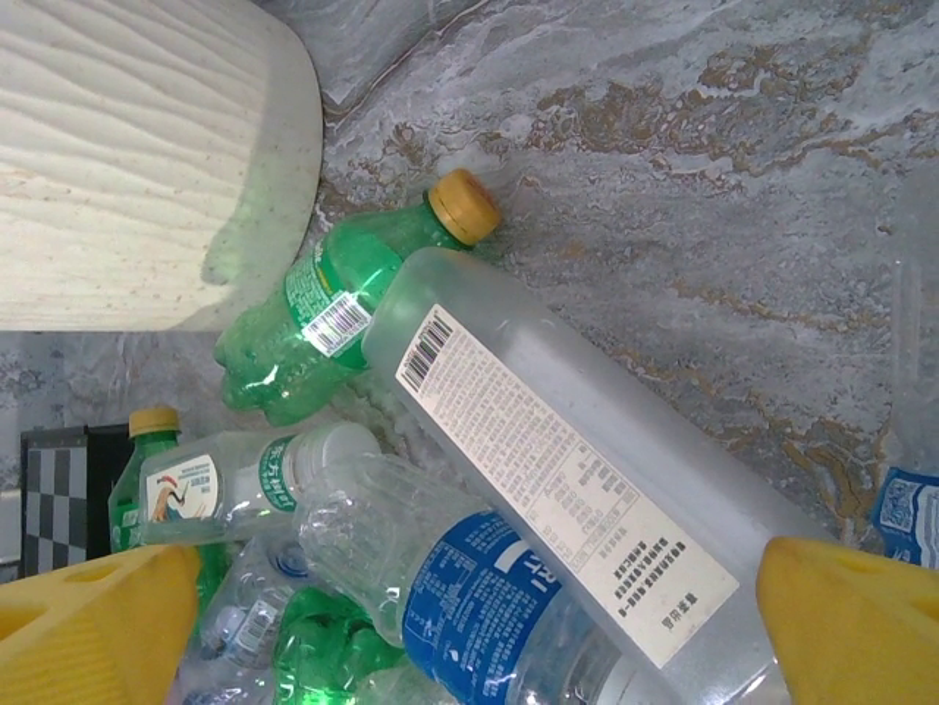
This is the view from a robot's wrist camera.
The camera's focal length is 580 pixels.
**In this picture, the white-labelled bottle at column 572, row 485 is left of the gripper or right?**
right

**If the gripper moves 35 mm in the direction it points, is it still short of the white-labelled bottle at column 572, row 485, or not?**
yes

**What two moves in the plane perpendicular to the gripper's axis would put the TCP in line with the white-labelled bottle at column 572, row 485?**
right 28 mm, down 32 mm

